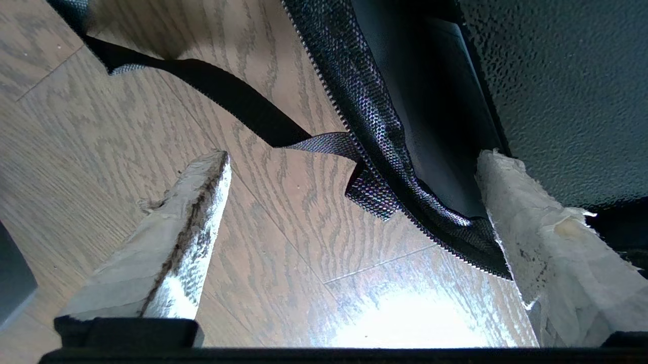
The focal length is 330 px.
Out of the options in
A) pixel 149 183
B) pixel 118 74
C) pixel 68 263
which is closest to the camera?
pixel 118 74

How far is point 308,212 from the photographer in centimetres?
30.3

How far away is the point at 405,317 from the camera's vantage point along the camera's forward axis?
14.31 inches

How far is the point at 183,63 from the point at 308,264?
21.6 centimetres

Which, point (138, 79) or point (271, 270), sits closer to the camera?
point (138, 79)

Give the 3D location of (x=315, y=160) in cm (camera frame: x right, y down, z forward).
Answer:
(-0.8, -2.0, 27.5)

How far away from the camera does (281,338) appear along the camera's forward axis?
15.95 inches

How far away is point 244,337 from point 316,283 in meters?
0.140

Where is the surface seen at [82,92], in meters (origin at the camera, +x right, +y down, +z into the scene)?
(-0.199, -0.075, 0.266)

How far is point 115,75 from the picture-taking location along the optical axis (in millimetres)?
255

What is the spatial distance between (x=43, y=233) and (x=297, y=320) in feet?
0.997

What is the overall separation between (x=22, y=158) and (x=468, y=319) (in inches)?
18.90

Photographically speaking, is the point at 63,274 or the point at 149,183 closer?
the point at 149,183

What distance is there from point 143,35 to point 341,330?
0.354 m

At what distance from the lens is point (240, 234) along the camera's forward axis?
32.5cm

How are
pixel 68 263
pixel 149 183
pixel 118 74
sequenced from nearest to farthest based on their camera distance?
pixel 118 74 < pixel 149 183 < pixel 68 263

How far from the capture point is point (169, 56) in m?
0.242

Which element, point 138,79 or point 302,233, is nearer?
point 138,79

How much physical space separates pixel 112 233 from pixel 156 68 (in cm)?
20.2

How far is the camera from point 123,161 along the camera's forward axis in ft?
0.968

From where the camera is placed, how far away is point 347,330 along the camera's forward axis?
38.5 centimetres

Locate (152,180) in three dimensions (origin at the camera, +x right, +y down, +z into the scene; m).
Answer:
(-0.160, -0.003, 0.302)

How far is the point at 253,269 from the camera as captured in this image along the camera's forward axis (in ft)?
1.144
